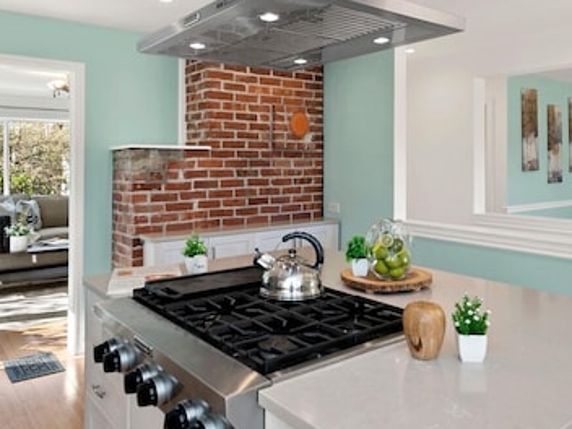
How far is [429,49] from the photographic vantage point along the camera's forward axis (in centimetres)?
485

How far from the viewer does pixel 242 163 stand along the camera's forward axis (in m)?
4.38

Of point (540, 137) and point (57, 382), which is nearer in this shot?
point (57, 382)

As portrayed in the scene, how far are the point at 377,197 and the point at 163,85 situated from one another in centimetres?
186

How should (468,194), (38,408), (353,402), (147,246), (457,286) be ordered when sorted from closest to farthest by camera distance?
(353,402), (457,286), (38,408), (147,246), (468,194)

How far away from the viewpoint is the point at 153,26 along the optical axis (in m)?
4.09

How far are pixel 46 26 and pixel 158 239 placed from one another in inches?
64.0

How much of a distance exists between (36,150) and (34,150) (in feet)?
0.07

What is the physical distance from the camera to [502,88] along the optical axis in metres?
5.46

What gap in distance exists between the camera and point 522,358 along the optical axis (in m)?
1.28

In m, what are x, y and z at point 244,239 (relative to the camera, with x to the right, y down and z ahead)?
(-0.30, 0.19, 4.09)

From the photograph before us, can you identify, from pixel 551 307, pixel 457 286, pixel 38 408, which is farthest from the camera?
pixel 38 408

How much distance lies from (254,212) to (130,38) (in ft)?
5.17

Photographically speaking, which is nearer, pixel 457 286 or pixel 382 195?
pixel 457 286

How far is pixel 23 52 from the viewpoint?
3.84 m

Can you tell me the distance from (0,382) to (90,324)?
1.86 meters

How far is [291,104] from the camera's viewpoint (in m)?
4.53

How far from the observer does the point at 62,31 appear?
13.1 feet

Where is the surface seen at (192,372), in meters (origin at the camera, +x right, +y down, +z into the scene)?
(-0.20, 0.35, 1.22)

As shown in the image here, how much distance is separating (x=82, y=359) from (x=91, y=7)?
235 centimetres

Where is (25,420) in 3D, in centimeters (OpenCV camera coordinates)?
(-137, 109, 298)

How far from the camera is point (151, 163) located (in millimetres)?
3943

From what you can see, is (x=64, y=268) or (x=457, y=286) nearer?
(x=457, y=286)
